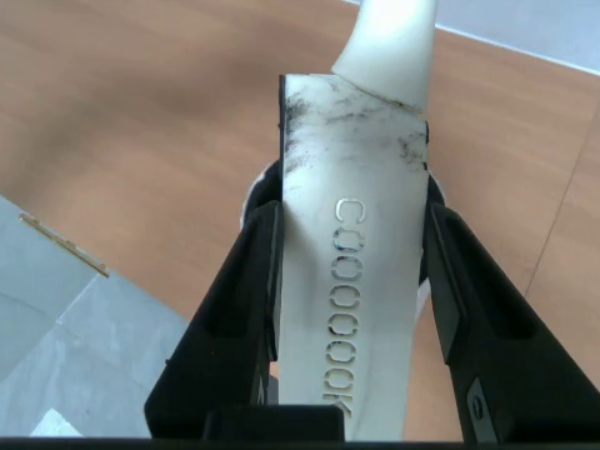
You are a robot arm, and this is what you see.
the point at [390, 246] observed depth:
125 millimeters
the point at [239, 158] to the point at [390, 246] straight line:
503 millimeters
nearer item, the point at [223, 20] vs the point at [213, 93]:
the point at [213, 93]
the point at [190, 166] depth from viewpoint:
608 millimeters
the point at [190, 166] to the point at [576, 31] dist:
546 millimeters
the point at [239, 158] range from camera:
603 millimeters
